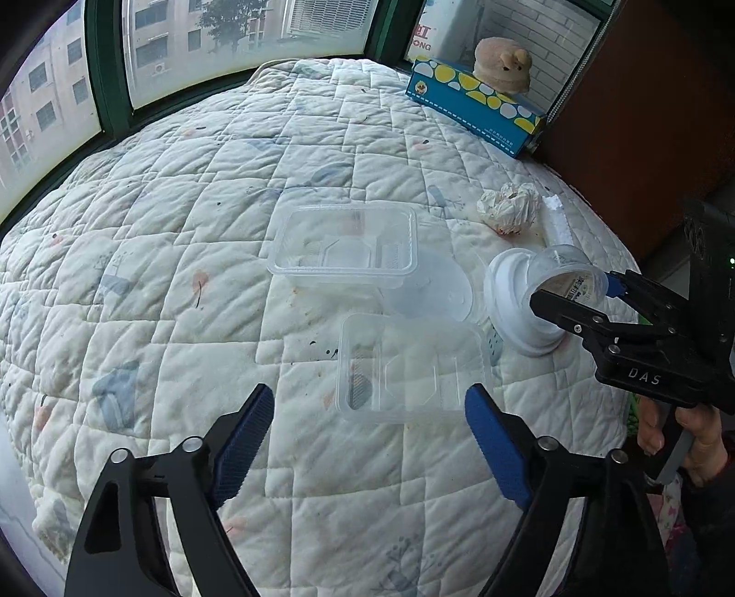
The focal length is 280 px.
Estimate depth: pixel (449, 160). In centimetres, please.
30.0 centimetres.

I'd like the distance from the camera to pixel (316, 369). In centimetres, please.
16.3 centimetres.

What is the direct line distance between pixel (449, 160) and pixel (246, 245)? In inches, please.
10.1 inches.

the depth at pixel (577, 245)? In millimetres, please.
290 millimetres.

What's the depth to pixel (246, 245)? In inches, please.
7.5 inches.

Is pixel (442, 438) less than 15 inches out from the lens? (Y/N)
Y.

